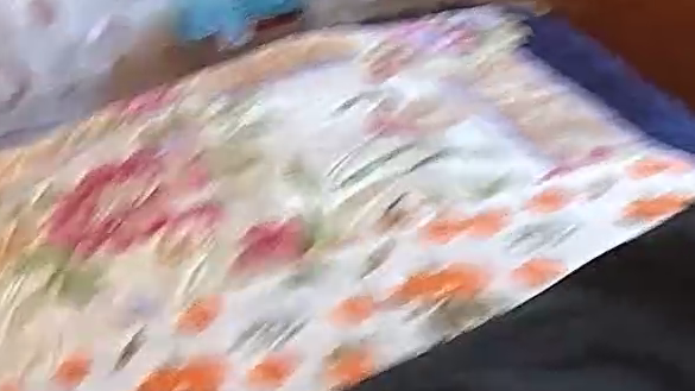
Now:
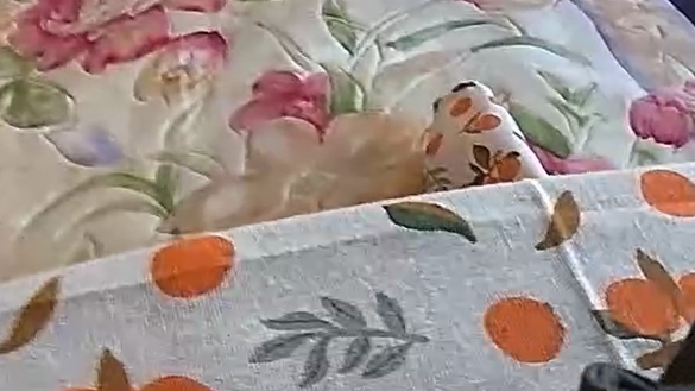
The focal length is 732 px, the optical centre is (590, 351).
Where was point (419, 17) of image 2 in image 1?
[361, 156]
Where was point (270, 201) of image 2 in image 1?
hidden
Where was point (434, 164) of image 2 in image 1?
hidden
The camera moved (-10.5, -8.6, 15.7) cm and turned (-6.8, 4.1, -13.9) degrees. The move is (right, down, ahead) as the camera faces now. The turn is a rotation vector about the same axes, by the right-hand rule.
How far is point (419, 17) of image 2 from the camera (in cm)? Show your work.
In image 1: (361, 156)
Lens distortion: too large to triangulate
Depth by eye: about 72.8 cm
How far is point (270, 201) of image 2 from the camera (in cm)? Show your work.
In image 1: hidden, so can't triangulate
Depth by eye: about 50.5 cm
